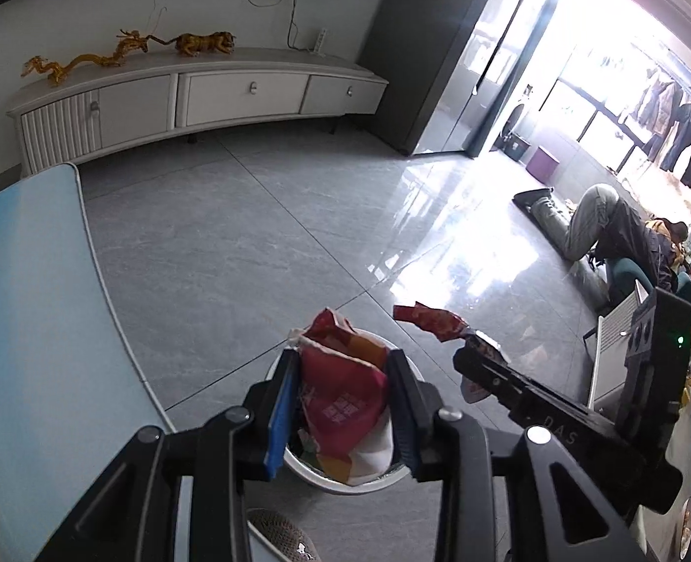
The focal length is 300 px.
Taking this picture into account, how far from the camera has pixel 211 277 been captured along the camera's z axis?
2.437 ft

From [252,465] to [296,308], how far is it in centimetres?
72.6

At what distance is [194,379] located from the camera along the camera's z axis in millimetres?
566

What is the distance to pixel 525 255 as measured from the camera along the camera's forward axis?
1468mm

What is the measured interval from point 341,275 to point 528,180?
2885 millimetres

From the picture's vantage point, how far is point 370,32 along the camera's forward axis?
139.9 centimetres

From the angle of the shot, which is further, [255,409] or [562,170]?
[562,170]

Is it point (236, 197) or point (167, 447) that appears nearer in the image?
point (167, 447)

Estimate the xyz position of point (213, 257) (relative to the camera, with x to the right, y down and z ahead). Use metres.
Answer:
(-0.365, -0.064, 0.785)

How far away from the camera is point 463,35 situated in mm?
1082

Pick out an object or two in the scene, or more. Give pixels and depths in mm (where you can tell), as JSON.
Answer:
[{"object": "person", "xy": [604, 222]}, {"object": "red wrapper", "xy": [429, 321], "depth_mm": 213}, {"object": "white TV cabinet", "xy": [199, 94], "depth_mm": 864}, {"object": "white trash bin", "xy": [338, 488]}]

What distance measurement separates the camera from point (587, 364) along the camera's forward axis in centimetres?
106.0

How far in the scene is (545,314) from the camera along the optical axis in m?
1.173

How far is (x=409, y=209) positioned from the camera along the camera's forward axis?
1301 mm

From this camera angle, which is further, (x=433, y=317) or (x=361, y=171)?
(x=361, y=171)

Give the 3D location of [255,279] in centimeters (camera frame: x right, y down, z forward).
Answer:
(-24.0, -0.3, 78.9)

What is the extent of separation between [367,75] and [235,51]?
72.0 cm

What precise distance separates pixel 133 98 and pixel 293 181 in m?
0.708
